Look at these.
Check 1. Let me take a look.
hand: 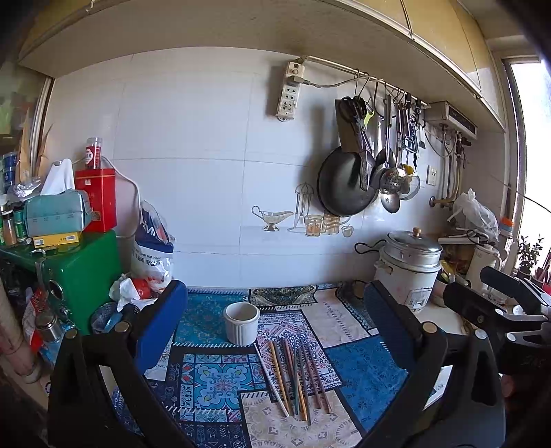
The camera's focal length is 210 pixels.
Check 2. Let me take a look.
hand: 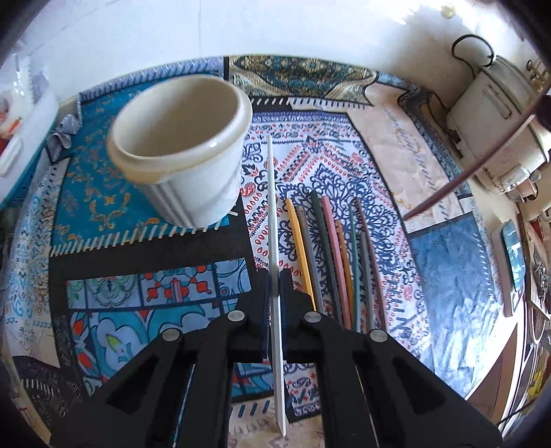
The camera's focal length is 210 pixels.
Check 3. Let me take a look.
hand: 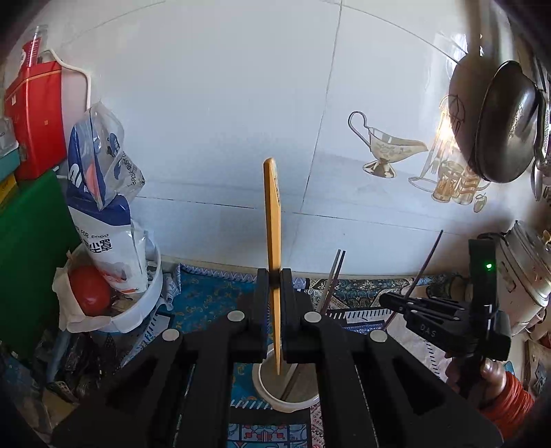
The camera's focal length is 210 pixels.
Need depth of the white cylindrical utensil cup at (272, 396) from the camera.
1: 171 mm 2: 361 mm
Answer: 1: 171 mm
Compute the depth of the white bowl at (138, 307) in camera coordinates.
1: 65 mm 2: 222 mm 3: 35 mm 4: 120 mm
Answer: 2: 222 mm
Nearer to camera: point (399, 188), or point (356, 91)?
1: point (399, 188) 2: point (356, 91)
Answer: 2: point (356, 91)
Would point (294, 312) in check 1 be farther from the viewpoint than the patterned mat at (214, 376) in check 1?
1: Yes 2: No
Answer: 1: Yes
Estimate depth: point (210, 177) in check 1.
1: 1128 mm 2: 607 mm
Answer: 2: 607 mm
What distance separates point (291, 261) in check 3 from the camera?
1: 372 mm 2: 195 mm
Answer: 1: 372 mm
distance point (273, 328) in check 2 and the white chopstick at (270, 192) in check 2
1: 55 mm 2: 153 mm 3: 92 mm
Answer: 3: 92 mm
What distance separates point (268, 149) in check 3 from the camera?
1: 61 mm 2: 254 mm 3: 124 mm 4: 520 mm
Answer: 2: 254 mm
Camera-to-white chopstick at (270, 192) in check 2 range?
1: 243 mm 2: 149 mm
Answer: 2: 149 mm
